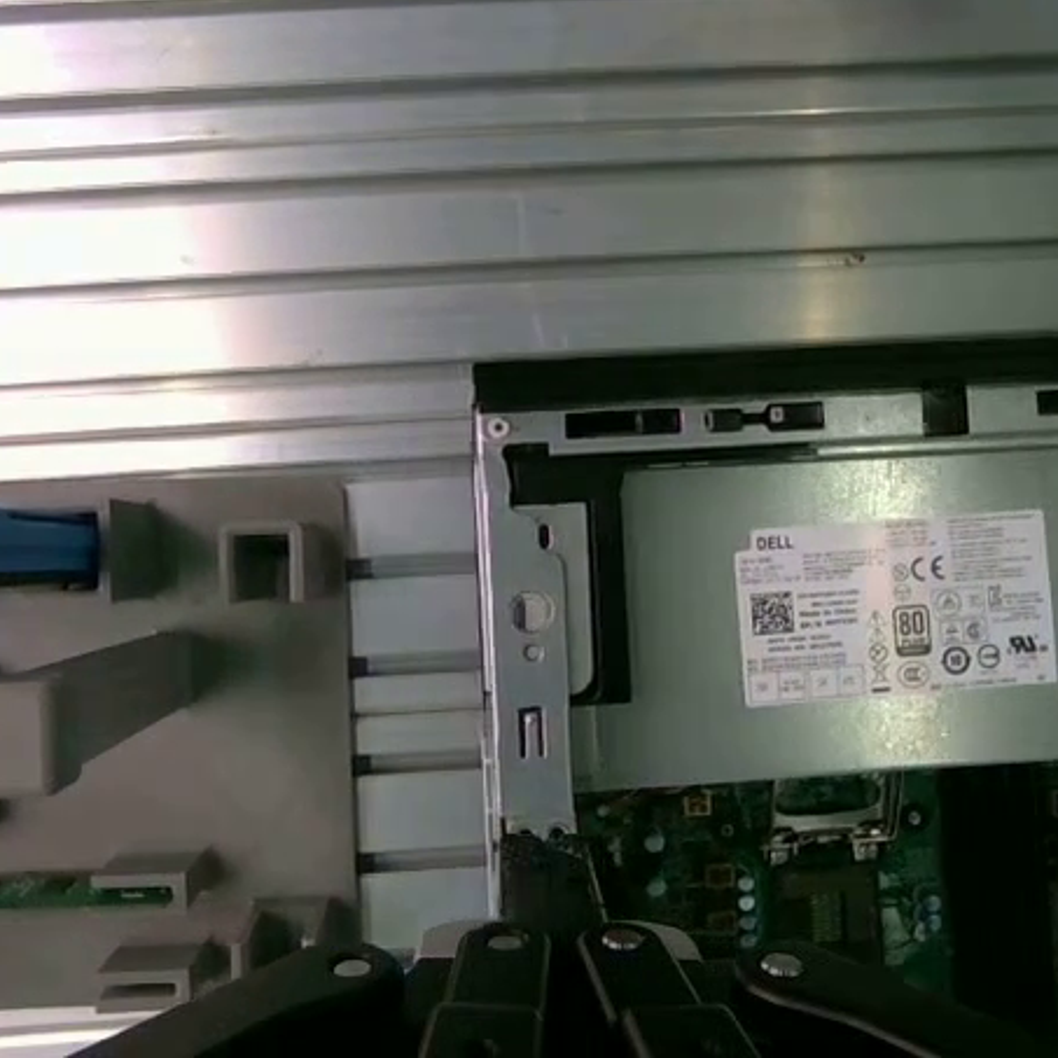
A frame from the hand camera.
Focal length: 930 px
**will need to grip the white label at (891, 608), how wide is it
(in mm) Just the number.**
42

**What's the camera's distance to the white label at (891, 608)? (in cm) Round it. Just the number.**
22

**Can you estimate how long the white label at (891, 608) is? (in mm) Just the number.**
76

